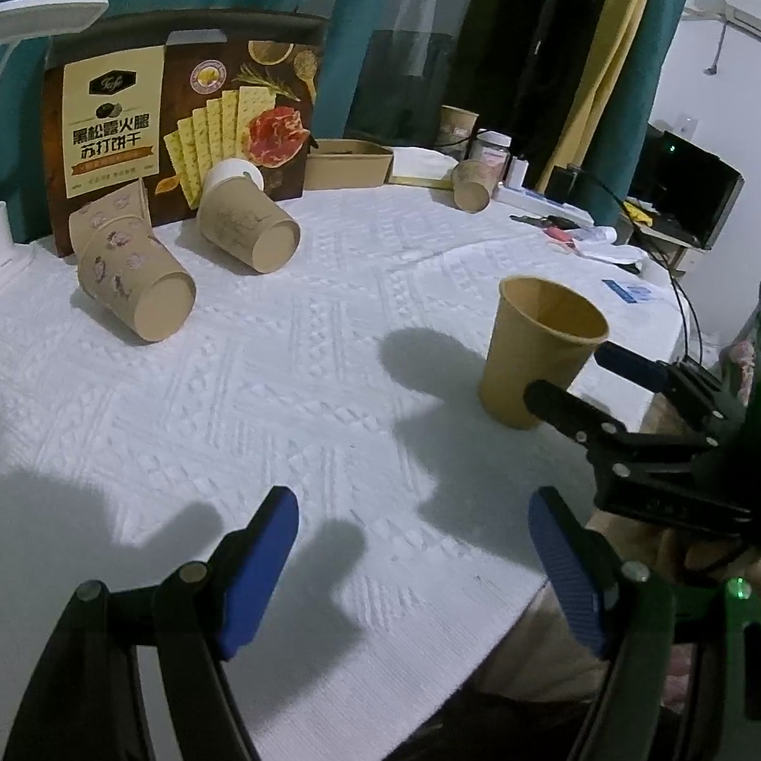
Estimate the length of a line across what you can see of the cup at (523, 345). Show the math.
Real span ≈ 5.6 cm
Edge pixels: (494, 323), (571, 383)
Apparent span = √((571 - 494)² + (383 - 323)²) = 98 px
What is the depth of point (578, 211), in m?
0.635
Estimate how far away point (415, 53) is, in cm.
101.6
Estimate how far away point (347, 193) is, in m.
0.505
